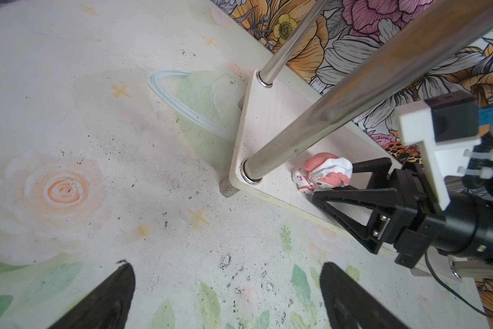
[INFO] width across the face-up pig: 4.0 centimeters
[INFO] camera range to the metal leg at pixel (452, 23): 8.3 centimeters
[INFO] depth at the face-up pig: 20.5 centimeters
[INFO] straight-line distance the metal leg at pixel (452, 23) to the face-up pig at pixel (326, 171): 13.7 centimeters
